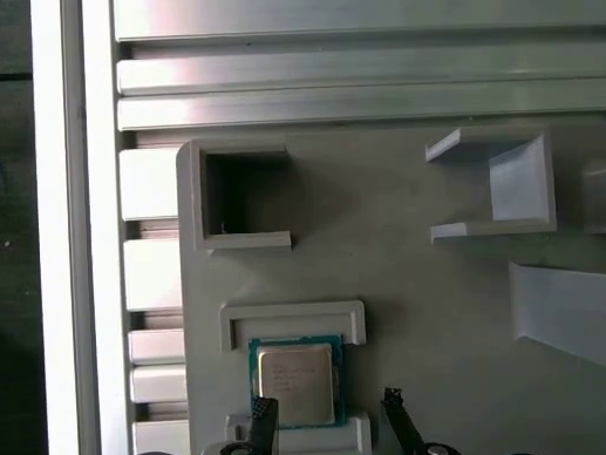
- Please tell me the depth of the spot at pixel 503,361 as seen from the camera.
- 200 millimetres
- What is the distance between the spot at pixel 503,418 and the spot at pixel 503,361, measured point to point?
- 24 millimetres
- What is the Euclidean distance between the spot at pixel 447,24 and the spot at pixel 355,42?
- 42 millimetres
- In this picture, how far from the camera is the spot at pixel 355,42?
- 211 millimetres
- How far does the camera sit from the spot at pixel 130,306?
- 203 millimetres
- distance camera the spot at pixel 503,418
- 199 millimetres
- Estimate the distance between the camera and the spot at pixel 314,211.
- 199 millimetres
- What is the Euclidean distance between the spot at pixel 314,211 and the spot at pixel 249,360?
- 67 millimetres
